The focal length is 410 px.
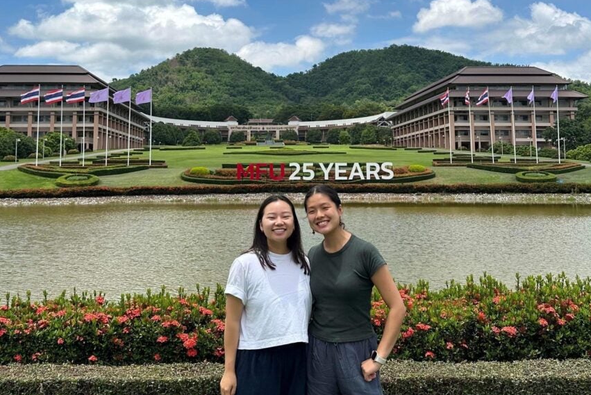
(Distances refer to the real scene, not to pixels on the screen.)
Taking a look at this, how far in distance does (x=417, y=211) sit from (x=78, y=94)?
34.4m

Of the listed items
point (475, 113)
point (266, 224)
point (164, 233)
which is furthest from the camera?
point (475, 113)

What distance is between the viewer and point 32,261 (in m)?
10.3

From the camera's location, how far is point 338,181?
33.2m

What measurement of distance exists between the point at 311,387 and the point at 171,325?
1.74 meters

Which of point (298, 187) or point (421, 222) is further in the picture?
point (298, 187)

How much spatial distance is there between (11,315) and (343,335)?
3415 mm

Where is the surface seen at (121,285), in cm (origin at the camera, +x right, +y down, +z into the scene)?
(-347, 175, 808)

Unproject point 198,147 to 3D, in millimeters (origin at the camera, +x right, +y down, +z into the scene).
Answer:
(-16198, -8350, 68470)

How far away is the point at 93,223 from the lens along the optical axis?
1802 cm

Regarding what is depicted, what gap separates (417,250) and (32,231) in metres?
14.0

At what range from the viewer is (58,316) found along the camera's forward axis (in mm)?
3823

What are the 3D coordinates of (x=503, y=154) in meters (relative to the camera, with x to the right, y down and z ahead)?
(28.61, -5.83, 57.19)

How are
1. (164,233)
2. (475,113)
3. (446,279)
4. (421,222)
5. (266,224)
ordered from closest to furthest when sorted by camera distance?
1. (266,224)
2. (446,279)
3. (164,233)
4. (421,222)
5. (475,113)

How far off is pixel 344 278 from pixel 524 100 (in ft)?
258

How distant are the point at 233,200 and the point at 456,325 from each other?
1054 inches

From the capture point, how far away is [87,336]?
144 inches

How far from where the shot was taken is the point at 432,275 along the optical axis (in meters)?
8.77

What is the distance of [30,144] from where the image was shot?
52.7 meters

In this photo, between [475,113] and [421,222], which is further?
[475,113]

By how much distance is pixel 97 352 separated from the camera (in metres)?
3.67

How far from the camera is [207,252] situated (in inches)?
452

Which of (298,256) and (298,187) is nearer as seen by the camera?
(298,256)
